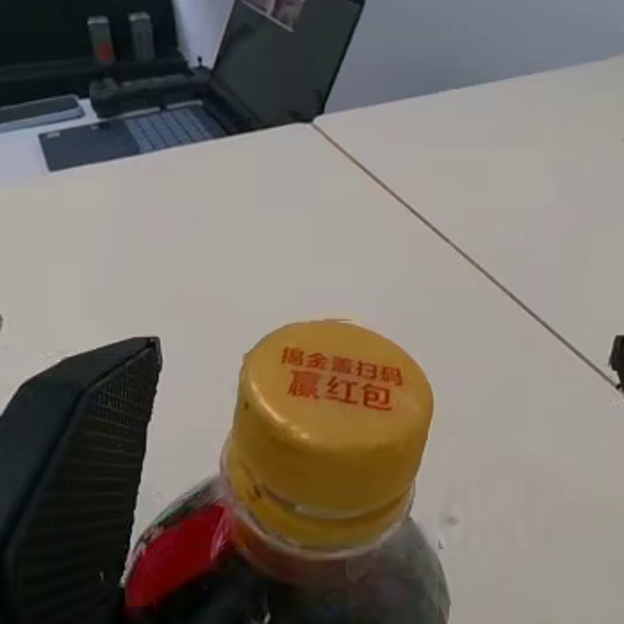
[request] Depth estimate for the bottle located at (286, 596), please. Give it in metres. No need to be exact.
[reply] The depth is 0.10 metres.
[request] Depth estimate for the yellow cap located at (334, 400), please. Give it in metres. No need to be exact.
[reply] The depth is 0.09 metres.
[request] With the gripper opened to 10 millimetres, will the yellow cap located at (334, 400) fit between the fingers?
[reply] no
